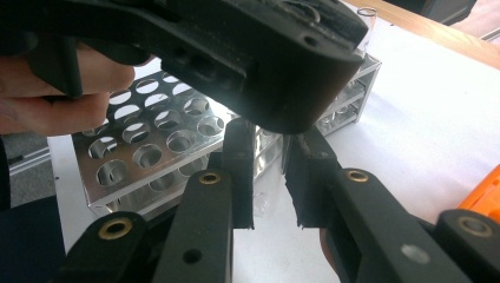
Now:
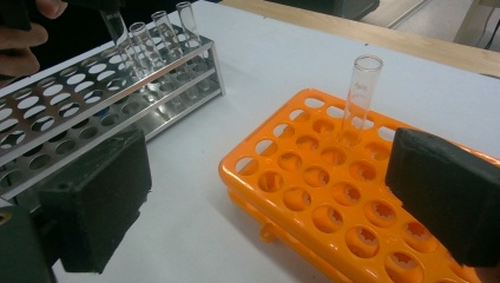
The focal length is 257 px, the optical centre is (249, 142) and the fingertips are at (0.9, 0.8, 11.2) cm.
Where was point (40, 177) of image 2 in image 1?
[173, 196]
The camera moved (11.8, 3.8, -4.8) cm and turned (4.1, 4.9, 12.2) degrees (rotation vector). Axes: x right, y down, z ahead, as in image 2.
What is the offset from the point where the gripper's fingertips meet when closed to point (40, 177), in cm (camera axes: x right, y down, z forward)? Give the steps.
Match in image 1: (173, 196)
Lens distortion: small
With the camera's turn undone = (173, 196) rotated by (-4.1, -4.9, -12.2) degrees = (163, 235)
Shift in x = 163 - 40 = 123 px
Pixels from centre = 163 - 249 = -86 px
Depth = (focal length * move right - pixels from centre * move ahead) / shift = (257 * 11.8 - (-86) * (-4.8)) / 123 = (3032.6 - 412.8) / 123 = 2619.8 / 123 = 21.3 cm
Right of the camera ~ -17.5 cm
Down from the camera ~ 3.0 cm
Offset = (right, down, depth) - fingertips = (-17.5, 3.0, 21.3) - (0.9, 0.8, 11.2) = (-18.4, 2.2, 10.1) cm
Would the fingertips close on that exact spot? no
